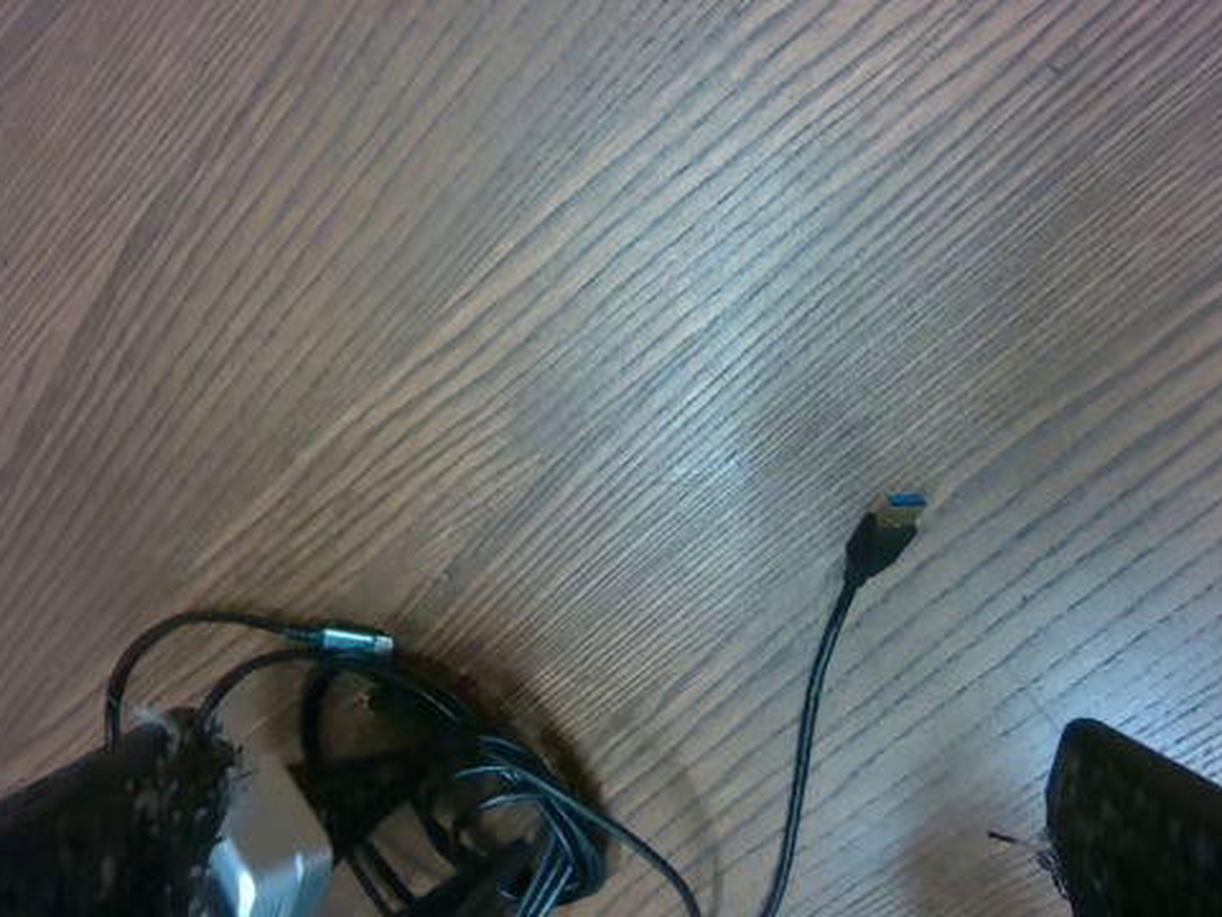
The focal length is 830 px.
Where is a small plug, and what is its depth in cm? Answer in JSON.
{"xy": [889, 526], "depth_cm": 28.7}
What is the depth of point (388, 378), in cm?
32.7
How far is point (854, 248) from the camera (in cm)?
27.9
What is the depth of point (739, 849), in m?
0.323
